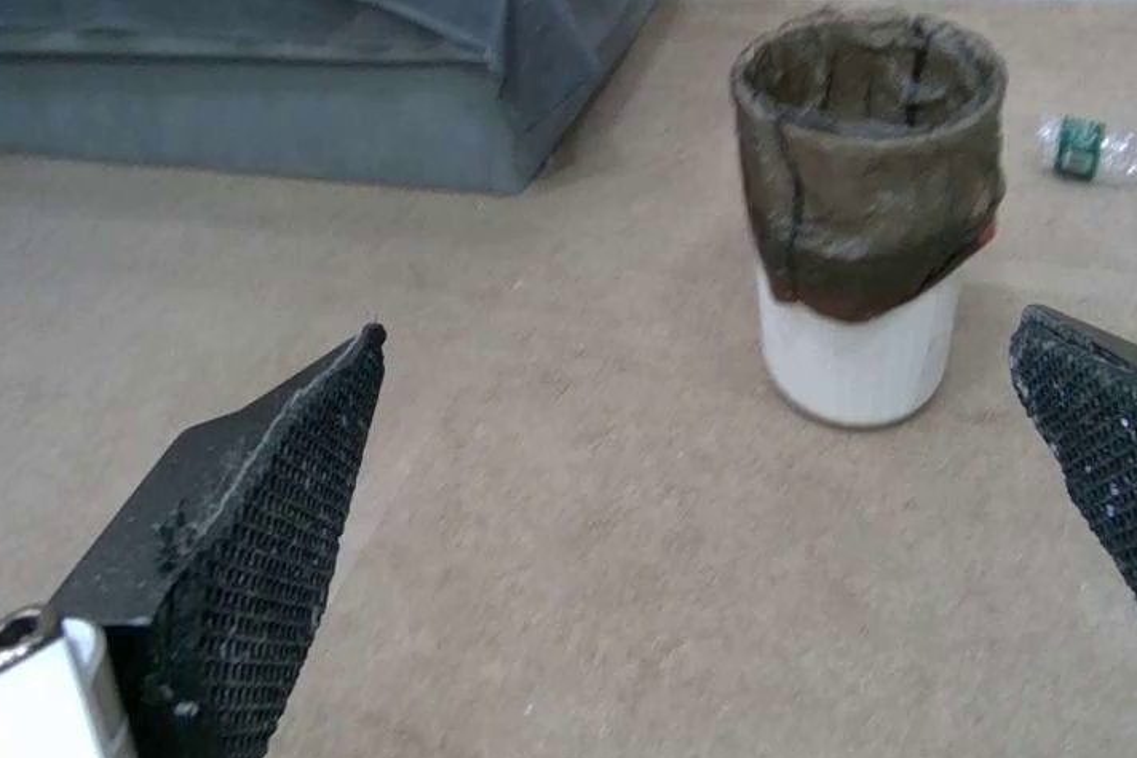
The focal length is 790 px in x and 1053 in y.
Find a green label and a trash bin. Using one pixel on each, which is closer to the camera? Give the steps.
Green label: at (1078, 157), depth ≈ 108.5 cm
Trash bin: at (871, 232), depth ≈ 69.3 cm
Compare the depths: 69.3 < 108.5
Closer: trash bin
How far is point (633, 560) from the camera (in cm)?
72.4
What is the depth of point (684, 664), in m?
0.64
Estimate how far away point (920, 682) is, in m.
0.59
